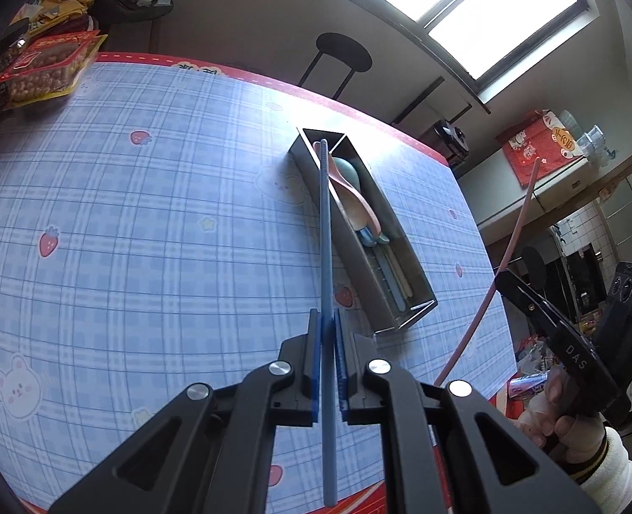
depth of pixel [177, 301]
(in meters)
0.203
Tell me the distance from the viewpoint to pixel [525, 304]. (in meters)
0.151
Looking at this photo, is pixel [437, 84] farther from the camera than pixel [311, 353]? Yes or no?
Yes.
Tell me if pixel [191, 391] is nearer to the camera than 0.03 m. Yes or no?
No.
